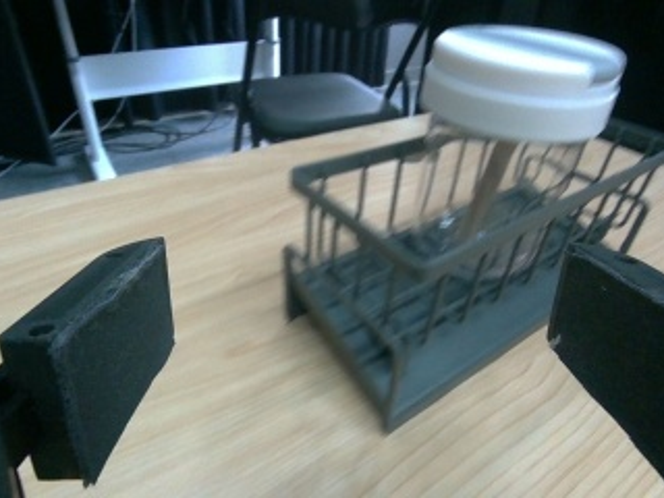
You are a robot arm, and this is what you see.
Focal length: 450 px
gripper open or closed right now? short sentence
The gripper is open.

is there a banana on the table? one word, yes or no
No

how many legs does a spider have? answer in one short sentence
A spider has eight legs.

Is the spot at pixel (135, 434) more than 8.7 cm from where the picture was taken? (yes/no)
Yes.

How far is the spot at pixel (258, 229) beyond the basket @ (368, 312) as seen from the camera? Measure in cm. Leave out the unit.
12.9

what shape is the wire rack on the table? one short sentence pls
The wire rack is rectangular.

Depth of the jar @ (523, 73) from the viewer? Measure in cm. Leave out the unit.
17.5

